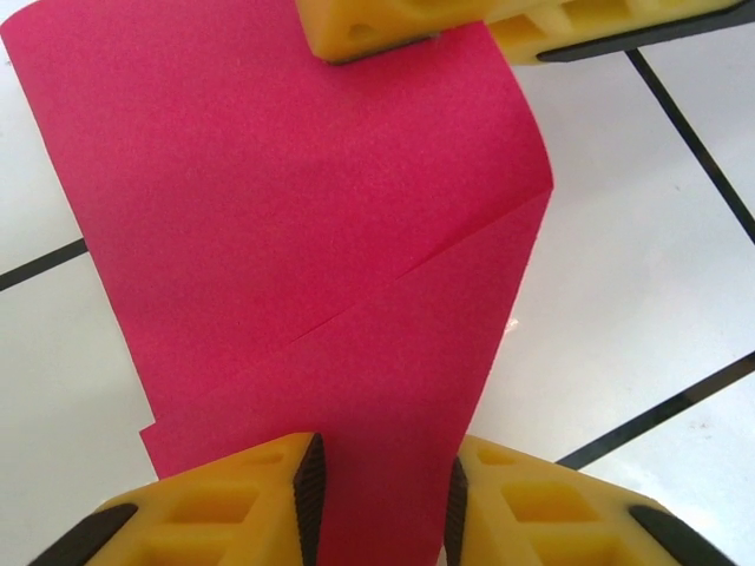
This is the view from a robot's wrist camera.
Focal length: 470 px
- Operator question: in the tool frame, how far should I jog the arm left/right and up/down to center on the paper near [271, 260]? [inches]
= 0.9 to the left, 1.3 up
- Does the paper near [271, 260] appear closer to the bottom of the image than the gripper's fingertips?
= no
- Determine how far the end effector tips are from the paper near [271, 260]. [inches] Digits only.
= 1.8
